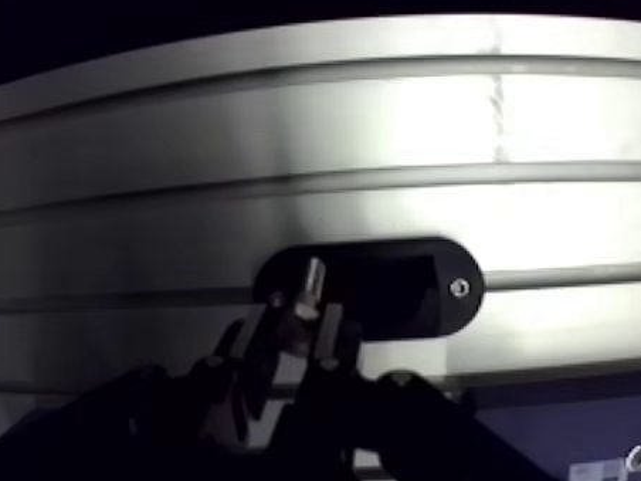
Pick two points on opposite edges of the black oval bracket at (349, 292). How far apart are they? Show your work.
Actual span ~ 10.4 cm
Opposite edges: (256, 298), (484, 284)
Apparent span = sqrt((484 - 256)**2 + (298 - 284)**2) = 228 px
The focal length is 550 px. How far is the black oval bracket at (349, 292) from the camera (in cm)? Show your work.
Distance from the camera = focal length * actual span / apparent span = 550 * 10.4 / 228 = 25.1 cm
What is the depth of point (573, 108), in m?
0.233
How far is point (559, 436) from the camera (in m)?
0.263
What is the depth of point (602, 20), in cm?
22.4
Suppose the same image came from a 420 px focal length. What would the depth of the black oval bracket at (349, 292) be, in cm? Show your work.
Distance from the camera = focal length * actual span / apparent span = 420 * 10.4 / 228 = 19.2 cm
